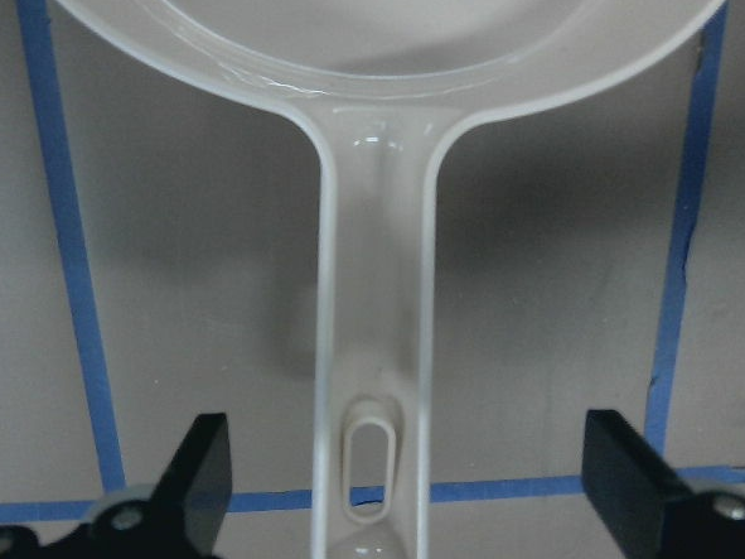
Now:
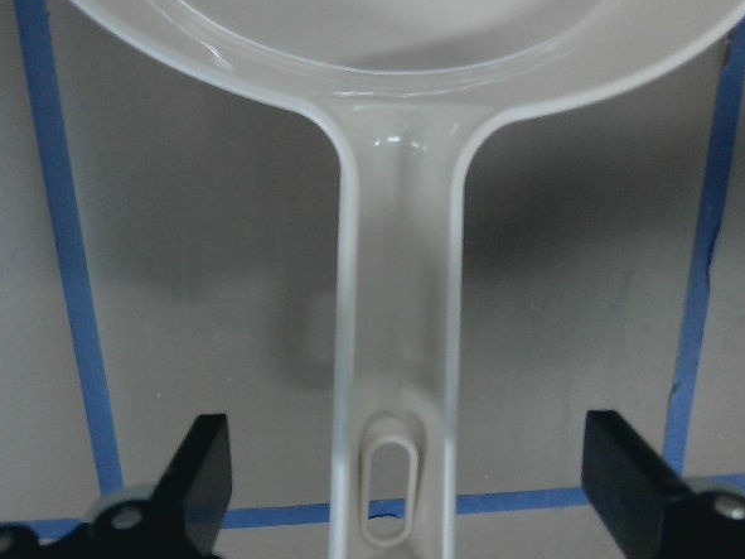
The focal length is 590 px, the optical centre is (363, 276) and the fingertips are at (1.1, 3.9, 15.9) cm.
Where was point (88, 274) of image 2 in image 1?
[89, 265]
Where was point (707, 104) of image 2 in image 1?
[681, 106]
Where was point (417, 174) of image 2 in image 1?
[394, 173]
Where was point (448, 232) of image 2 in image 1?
[421, 227]
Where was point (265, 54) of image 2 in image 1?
[255, 59]
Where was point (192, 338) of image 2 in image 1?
[187, 327]
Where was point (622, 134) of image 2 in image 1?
[598, 134]
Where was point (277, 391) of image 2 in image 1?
[268, 378]
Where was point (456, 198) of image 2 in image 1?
[429, 195]
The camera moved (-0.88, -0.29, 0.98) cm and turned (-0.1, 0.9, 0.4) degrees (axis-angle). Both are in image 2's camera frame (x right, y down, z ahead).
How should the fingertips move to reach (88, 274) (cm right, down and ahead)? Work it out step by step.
Match in image 1: (89, 265)
Lens distortion: small, but the parallax is too slight for a reliable depth
Depth ≈ 21.4 cm
Right of the camera = (x − centre x) × depth ÷ focal length = (88 − 363) × 21.4 ÷ 590 = -10.0 cm
Down from the camera = (y − centre y) × depth ÷ focal length = (274 − 276) × 21.4 ÷ 590 = -0.1 cm
Offset = (right, down, depth) − fingertips = (-10.0, -0.1, 21.4) − (1.1, 3.9, 15.9) = (-11.1, -4.0, 5.5) cm
Between the fingers? no
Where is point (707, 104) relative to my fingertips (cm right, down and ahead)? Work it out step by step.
Match in image 1: (681, 106)
Lens distortion: small
Corrected for the turn = (681, 106) rotated by (0.1, -0.9, -0.4) degrees = (668, 104)
Shift in x = 668 − 707 = -39 px
Pixels from centre = 668 − 363 = 305 px
Depth = (focal length × move right − pixels from centre × move ahead) ÷ shift = (590 × (-0.88) − 305 × 0.98) ÷ (-39) = (-519.2 − 298.9) ÷ (-39) = -818.1 ÷ (-39) = 21.0 cm
Right of the camera = (x − centre x) × depth ÷ focal length = (707 − 363) × 21.0 ÷ 590 = 12.2 cm
Down from the camera = (y − centre y) × depth ÷ focal length = (104 − 276) × 21.0 ÷ 590 = -6.1 cm
Offset = (right, down, depth) − fingertips = (12.2, -6.1, 21.0) − (1.1, 3.9, 15.9) = (11.1, -10.0, 5.1) cm
Between the fingers? no
